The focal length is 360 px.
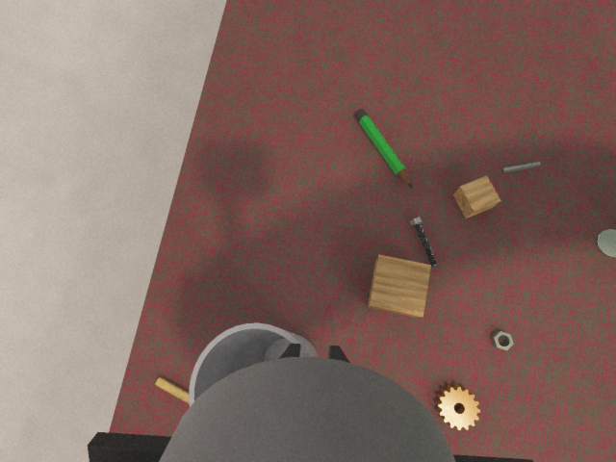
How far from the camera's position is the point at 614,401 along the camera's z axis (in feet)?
0.87

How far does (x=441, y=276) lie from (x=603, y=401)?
0.14m

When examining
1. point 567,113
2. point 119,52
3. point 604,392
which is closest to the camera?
point 604,392

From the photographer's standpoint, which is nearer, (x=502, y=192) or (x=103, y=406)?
(x=502, y=192)

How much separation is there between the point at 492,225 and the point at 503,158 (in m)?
0.06

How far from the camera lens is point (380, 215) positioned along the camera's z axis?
0.32 meters

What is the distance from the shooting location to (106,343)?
63.6cm

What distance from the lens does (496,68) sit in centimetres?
33.9

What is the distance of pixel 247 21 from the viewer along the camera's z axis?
387mm

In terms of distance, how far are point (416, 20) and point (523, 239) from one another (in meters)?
0.24

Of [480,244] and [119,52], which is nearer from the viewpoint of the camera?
[480,244]

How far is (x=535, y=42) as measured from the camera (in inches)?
13.41

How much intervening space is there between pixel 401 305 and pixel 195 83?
74.3 centimetres

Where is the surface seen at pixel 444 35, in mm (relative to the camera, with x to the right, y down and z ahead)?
(135, -195, 354)

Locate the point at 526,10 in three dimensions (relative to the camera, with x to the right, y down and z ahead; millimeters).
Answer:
(214, -217, 350)

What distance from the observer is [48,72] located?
45.3 cm

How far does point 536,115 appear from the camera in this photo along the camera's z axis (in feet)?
1.06
